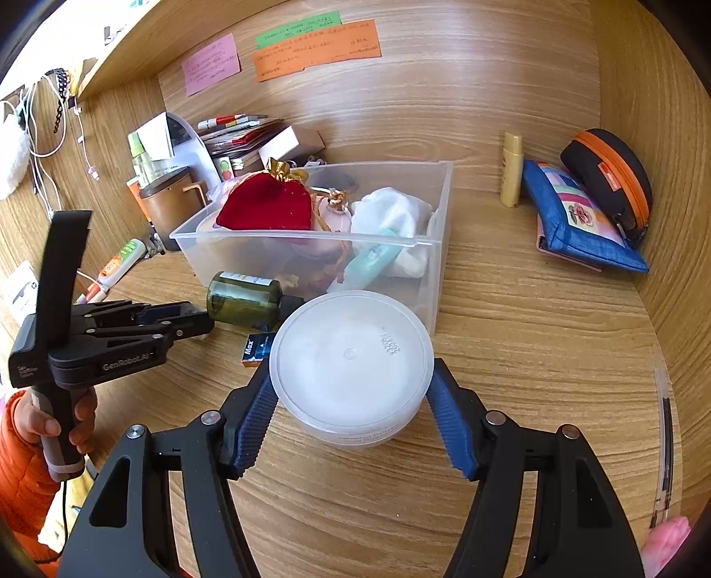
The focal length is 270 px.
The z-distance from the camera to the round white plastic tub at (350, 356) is 10 cm.
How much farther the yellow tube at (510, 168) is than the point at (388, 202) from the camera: 5 cm.
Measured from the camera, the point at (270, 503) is 12 cm away.
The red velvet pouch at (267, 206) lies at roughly 22 cm from the camera.
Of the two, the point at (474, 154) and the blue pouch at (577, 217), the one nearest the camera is the blue pouch at (577, 217).
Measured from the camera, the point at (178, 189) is 32 cm away.
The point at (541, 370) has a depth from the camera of 15 cm.
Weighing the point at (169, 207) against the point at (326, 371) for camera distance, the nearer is the point at (326, 371).
